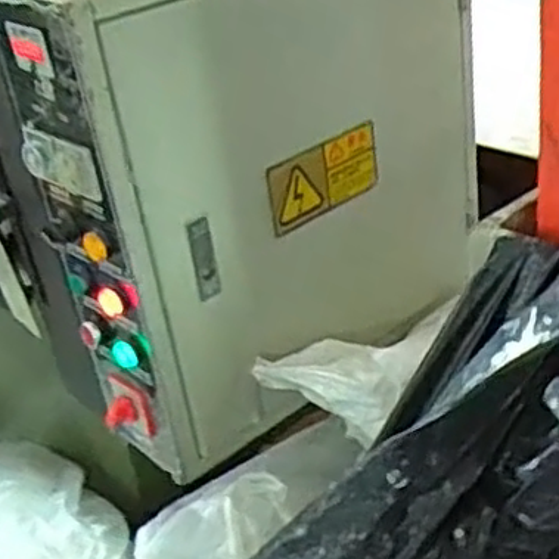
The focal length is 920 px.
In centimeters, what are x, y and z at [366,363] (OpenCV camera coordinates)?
(8.8, 8.5, 92.2)

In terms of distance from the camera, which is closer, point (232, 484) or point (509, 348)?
point (509, 348)

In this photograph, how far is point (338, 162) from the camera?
3.199ft

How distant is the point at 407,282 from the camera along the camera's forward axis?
111.5 centimetres

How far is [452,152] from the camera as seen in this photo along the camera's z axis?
43.13 inches

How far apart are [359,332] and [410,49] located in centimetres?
32.9

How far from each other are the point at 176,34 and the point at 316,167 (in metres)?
0.220

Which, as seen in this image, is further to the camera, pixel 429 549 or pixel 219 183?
pixel 219 183

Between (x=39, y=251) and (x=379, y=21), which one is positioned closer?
(x=379, y=21)

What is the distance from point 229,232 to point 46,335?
0.396 meters

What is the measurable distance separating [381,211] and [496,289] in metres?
0.485

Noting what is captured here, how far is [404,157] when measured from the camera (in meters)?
1.045

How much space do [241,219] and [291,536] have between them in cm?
42.5

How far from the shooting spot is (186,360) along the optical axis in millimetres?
932

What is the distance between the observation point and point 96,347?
98.5 cm

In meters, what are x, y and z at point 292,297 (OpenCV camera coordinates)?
(0.015, 0.019, 0.995)

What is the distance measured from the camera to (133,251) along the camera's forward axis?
2.834 ft

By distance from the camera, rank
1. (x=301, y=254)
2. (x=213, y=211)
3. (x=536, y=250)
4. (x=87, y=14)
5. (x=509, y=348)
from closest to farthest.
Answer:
(x=509, y=348) < (x=536, y=250) < (x=87, y=14) < (x=213, y=211) < (x=301, y=254)

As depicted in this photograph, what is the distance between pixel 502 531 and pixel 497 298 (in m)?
0.152

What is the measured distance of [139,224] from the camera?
0.854 meters

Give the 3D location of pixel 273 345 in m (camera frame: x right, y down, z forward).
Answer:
(-0.006, 0.072, 0.997)

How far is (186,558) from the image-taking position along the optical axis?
109.8 centimetres

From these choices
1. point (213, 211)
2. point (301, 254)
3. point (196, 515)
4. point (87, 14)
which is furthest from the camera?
point (196, 515)
